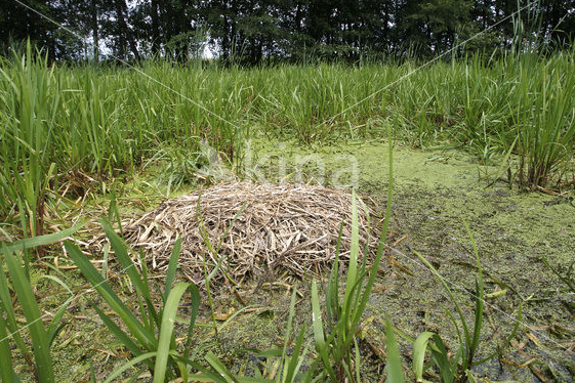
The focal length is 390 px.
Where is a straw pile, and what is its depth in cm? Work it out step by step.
Pixel: (250, 229)
Opposite edges: (127, 236), (367, 225)
Apparent size = √((367 - 127)² + (236 - 225)²) = 240 px
Physical size ≈ 115.0 cm
Distance from the camera = focal length × physical size / apparent size = 390 × 115.0 / 240 = 186.9 cm
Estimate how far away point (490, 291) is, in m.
1.49
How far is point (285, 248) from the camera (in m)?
1.74
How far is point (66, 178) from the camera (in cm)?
239.1
